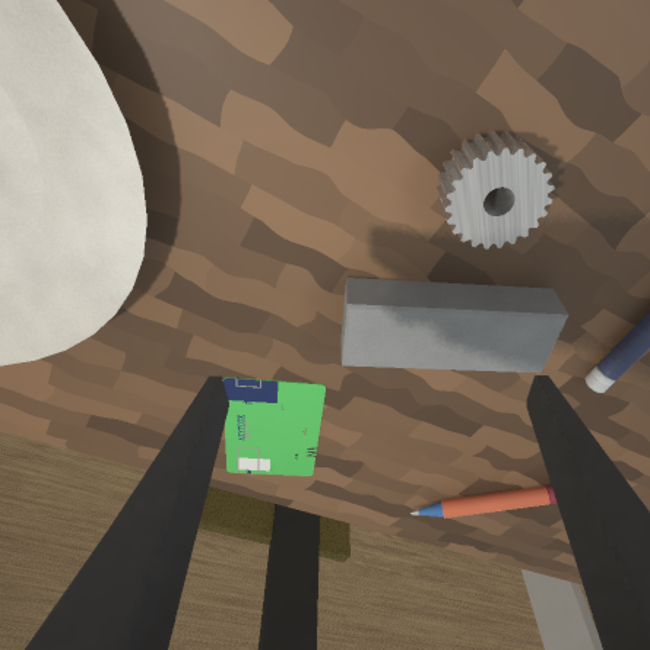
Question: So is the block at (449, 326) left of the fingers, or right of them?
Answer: Right.

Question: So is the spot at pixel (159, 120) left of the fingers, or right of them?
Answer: Left.

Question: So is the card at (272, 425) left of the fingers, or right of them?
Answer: Left.

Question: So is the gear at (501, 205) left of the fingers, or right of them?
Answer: Right.

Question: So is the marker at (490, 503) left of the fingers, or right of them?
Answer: Right.

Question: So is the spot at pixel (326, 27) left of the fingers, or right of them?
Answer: Left.

